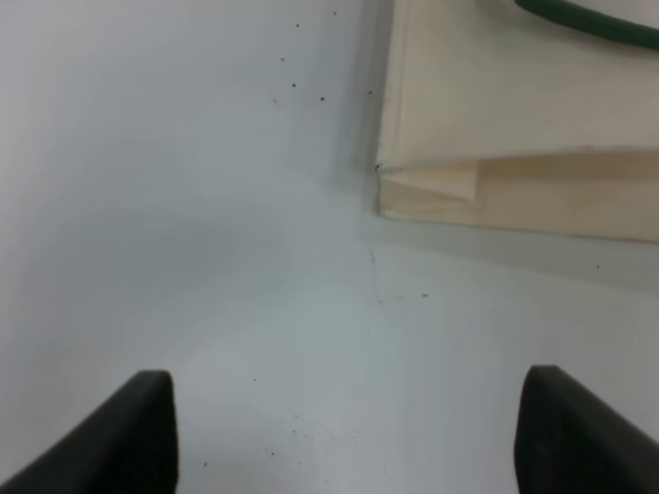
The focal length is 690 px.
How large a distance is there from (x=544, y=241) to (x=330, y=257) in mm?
121

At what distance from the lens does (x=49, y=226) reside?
41.3 centimetres

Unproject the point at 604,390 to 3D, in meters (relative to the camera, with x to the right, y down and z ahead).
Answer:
(0.137, 0.072, 0.351)

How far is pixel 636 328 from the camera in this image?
368 mm

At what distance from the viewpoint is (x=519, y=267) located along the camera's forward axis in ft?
1.277

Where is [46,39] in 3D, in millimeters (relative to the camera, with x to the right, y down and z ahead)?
(-204, -150, 501)

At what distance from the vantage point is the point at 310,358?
36.3 cm

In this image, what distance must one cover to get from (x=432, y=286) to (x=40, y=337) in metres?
0.214

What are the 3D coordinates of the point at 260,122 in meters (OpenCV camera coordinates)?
(-0.045, -0.081, 0.453)

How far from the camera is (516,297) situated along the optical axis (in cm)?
37.9

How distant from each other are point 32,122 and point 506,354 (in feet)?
1.091

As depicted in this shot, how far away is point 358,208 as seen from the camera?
414 mm

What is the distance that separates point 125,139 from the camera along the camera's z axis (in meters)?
0.449

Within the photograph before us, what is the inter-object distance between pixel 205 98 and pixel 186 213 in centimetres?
9.5

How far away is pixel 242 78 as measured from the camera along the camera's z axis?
475 millimetres

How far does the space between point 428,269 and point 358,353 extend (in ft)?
0.211

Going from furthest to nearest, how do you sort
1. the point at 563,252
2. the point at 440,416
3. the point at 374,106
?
1. the point at 374,106
2. the point at 563,252
3. the point at 440,416

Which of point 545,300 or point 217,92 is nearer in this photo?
point 545,300

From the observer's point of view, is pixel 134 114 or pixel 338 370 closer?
pixel 338 370

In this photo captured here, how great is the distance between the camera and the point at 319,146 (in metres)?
0.441

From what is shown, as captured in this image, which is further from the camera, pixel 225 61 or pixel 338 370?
pixel 225 61

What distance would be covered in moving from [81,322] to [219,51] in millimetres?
218

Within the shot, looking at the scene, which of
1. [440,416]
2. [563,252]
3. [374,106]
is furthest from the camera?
[374,106]
